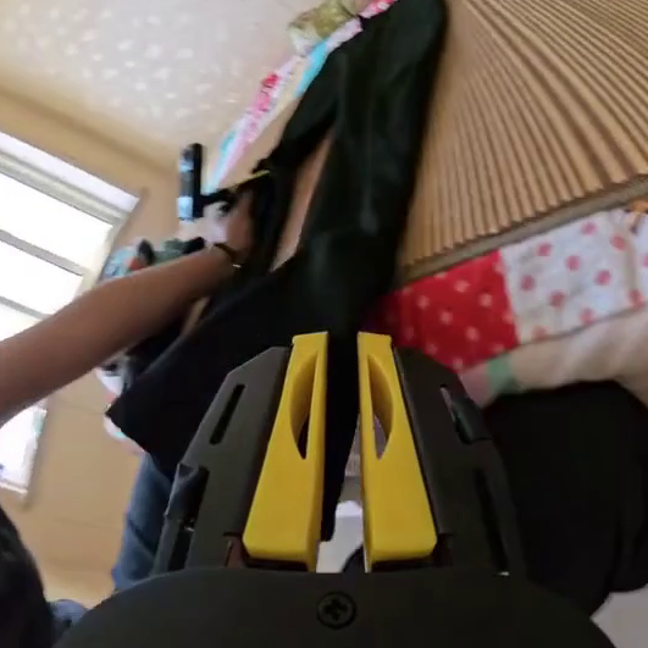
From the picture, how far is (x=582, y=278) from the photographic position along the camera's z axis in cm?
18.3

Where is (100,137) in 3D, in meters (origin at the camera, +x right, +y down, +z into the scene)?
(-1.543, -1.306, 1.912)

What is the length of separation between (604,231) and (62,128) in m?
2.80

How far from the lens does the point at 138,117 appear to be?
5.963 ft

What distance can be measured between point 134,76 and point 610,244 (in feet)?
7.76

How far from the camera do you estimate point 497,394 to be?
0.23m

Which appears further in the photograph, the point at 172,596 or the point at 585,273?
the point at 585,273

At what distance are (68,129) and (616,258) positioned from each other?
9.186 ft

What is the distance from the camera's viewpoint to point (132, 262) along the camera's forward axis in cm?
78.1

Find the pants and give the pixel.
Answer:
[372, 150]

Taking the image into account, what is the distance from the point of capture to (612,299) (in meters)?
0.17

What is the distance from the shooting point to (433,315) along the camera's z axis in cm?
26.5

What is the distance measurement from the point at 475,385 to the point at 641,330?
124 millimetres

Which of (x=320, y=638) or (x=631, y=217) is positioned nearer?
(x=320, y=638)

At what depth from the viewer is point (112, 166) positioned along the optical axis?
1974 millimetres

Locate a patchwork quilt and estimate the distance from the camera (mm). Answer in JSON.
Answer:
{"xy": [629, 262], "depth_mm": 159}

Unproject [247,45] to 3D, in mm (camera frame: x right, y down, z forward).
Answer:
(-408, -1447, 1444)

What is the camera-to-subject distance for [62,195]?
1865 millimetres
